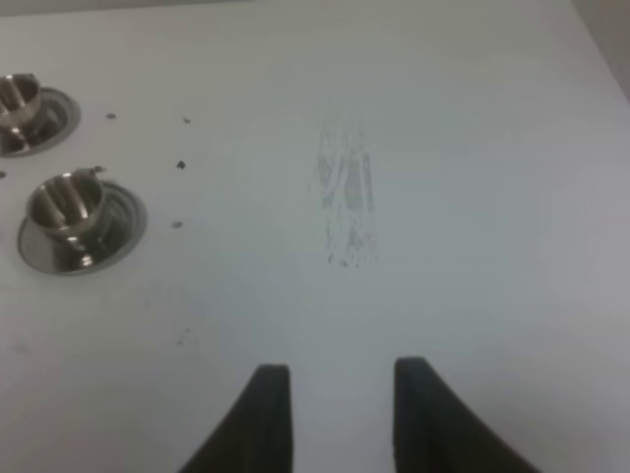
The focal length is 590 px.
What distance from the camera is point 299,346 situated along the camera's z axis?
1.356 ft

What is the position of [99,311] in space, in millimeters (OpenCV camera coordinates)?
(-157, 52, 439)

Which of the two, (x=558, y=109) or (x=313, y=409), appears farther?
(x=558, y=109)

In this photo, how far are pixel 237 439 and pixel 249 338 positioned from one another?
1.103ft

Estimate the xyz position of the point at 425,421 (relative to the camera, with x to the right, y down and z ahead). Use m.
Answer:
(0.017, 0.028, 0.091)

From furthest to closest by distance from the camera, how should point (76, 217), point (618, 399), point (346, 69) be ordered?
point (346, 69) > point (76, 217) > point (618, 399)

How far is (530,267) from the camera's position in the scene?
17.57 inches

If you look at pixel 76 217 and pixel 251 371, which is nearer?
pixel 251 371

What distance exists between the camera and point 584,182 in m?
0.50

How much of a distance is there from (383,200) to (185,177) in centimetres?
17.5

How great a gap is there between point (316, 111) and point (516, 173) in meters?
0.19

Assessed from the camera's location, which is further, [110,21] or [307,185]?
[110,21]

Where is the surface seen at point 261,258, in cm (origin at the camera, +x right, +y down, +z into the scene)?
(-4.0, 1.4, 46.3)

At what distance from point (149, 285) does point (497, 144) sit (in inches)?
12.71

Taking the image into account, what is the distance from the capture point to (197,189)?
0.51m

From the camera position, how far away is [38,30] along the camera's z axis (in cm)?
68.7

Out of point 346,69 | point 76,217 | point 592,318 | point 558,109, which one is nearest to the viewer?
point 592,318

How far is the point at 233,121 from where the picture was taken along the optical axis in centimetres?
56.9

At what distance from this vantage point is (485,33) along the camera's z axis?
2.104ft

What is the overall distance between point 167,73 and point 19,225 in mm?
225

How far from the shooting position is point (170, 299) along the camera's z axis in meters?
0.44

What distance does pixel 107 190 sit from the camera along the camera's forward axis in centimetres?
50.0

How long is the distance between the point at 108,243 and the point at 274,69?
26.5 centimetres
